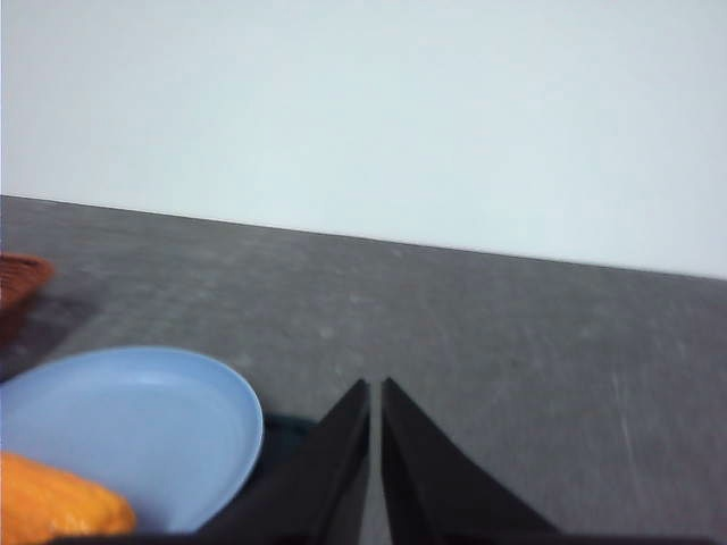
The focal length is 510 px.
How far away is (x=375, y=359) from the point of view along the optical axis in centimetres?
47.8

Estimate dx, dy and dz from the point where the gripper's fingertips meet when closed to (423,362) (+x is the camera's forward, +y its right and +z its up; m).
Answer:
(0.357, 0.046, -0.057)

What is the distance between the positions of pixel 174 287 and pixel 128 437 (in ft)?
0.800

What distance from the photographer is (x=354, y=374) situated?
455 mm

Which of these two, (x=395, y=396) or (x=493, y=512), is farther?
(x=395, y=396)

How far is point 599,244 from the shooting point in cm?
71.1

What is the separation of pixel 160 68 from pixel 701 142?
2.301ft

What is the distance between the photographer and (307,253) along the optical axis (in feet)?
2.263

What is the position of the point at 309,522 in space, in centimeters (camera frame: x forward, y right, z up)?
(6.7, -0.8, -3.3)

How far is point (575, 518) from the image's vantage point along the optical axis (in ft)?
1.091

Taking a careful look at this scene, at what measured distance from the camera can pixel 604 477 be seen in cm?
36.7

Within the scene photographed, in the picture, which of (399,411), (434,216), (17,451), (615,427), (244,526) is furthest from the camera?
(434,216)

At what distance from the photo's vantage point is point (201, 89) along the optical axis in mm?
694

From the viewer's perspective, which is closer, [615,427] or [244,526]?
[244,526]

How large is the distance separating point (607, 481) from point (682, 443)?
0.299 ft

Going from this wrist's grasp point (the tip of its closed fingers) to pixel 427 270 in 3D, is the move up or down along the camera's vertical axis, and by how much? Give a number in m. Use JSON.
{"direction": "up", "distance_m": 0.030}

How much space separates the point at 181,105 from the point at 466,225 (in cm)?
42.8

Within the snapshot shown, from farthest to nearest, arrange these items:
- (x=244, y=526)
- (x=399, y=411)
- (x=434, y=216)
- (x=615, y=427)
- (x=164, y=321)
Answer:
(x=434, y=216) → (x=164, y=321) → (x=615, y=427) → (x=399, y=411) → (x=244, y=526)

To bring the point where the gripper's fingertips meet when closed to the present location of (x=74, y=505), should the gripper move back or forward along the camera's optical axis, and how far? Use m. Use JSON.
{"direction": "forward", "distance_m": 0.130}

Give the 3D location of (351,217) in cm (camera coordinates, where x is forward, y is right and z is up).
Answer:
(74.2, -3.1, 7.8)

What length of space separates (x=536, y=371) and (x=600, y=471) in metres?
0.120

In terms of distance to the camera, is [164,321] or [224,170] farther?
[224,170]

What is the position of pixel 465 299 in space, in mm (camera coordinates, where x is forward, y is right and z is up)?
(605, 110, -34)

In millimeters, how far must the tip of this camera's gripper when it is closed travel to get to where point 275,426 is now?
284

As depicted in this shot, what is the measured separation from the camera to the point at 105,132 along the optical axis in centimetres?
73.9

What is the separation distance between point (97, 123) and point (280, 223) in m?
0.292

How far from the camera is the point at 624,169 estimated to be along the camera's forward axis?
663mm
